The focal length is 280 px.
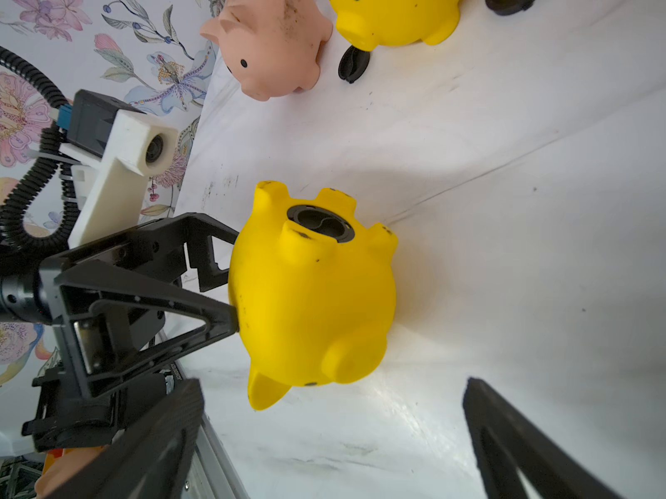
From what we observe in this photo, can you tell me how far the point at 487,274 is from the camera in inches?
6.36

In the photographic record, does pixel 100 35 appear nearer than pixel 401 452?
No

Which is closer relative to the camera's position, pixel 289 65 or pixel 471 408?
pixel 471 408

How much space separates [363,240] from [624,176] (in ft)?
0.40

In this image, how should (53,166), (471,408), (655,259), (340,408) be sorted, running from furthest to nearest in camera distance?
(340,408)
(53,166)
(655,259)
(471,408)

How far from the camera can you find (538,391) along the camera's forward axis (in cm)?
13.9

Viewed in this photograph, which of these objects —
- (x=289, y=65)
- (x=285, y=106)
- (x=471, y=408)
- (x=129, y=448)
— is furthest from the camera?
(x=285, y=106)

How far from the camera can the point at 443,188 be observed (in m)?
0.19

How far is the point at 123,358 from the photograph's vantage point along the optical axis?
0.488ft

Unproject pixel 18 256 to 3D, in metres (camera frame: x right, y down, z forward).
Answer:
(-0.195, 0.004, 0.172)

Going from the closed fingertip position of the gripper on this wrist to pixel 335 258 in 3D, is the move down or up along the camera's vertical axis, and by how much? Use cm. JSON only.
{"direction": "up", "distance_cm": 4.4}

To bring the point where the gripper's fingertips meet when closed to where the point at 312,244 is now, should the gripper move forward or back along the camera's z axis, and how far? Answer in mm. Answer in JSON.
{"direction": "forward", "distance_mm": 30}

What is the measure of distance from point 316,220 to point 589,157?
14.0cm

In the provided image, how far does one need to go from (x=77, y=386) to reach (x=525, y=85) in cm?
28.4

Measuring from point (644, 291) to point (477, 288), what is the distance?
0.214 ft

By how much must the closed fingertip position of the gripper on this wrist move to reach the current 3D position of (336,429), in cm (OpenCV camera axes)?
(0.3, 8.0, 12.0)

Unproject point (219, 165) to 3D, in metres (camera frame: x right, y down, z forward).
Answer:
(-0.195, -0.135, 0.475)

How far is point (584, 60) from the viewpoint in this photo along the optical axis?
5.74 inches

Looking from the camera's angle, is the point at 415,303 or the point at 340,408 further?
the point at 340,408

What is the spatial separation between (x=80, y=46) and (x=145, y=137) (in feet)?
1.97

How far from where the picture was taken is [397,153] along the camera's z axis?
21.9cm

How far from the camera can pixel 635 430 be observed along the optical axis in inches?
4.57

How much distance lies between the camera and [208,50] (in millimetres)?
654

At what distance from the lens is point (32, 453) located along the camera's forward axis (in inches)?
12.04

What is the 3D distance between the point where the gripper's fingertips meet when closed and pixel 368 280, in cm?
5.9

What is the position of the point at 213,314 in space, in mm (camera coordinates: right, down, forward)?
(-63, 32, 148)

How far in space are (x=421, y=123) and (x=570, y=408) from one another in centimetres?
18.0
